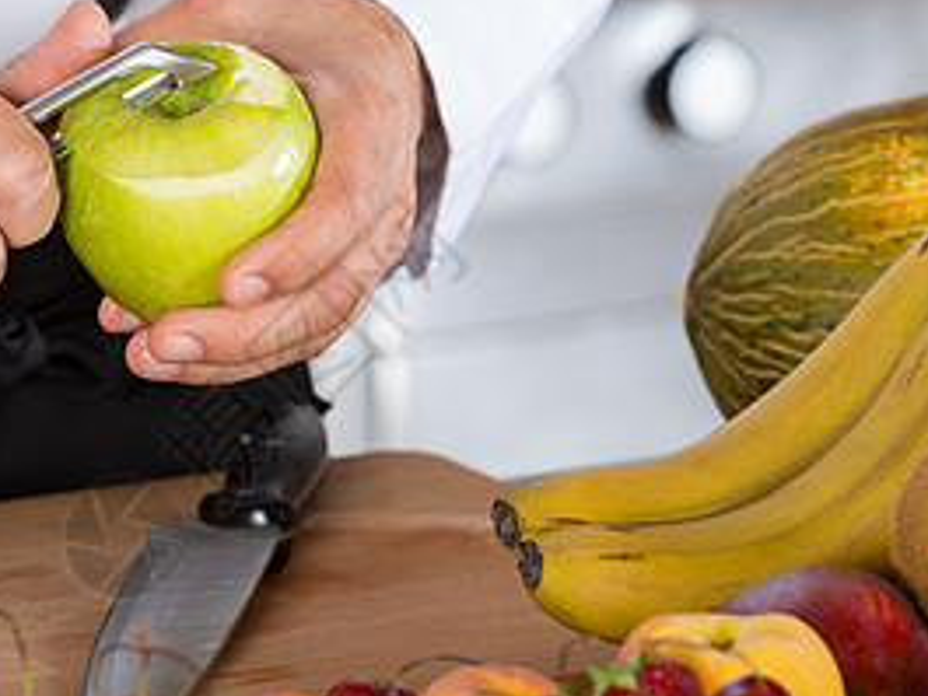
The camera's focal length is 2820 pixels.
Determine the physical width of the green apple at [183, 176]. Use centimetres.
8.4 centimetres.
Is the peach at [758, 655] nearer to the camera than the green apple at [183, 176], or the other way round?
The peach.
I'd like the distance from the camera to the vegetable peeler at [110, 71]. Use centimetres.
84.7 centimetres.
